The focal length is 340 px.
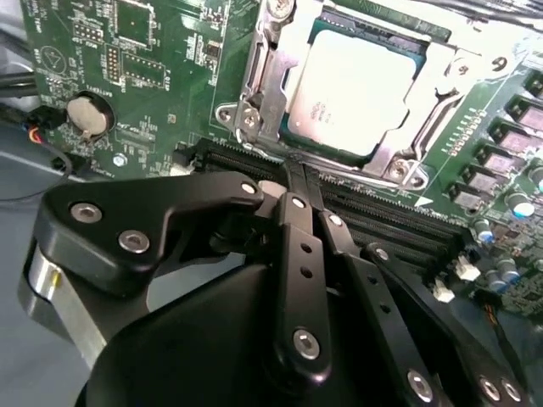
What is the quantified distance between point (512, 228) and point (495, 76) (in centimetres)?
7.9

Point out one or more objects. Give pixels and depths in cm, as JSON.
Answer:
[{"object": "cpu", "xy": [355, 94], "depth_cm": 13.0}]

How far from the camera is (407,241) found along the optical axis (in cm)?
17.5

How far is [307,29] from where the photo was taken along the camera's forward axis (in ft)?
0.395

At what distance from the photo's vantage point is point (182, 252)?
99mm

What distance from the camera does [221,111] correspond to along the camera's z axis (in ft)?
0.507

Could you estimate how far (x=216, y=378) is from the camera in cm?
5.8

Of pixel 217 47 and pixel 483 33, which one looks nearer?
pixel 483 33

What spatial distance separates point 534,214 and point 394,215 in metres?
0.063

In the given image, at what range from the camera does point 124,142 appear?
6.94 inches

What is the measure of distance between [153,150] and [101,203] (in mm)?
105

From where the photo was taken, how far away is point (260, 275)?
0.085 metres

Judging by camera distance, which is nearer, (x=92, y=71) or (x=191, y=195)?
(x=191, y=195)

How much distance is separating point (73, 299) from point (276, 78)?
4.11 inches

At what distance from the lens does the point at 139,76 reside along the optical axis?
5.98 inches

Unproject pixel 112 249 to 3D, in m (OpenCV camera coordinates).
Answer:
(-0.032, 0.010, 0.067)

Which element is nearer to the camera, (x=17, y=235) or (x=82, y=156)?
(x=17, y=235)

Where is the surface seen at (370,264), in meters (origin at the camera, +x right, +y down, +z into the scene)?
(0.030, 0.019, 0.100)
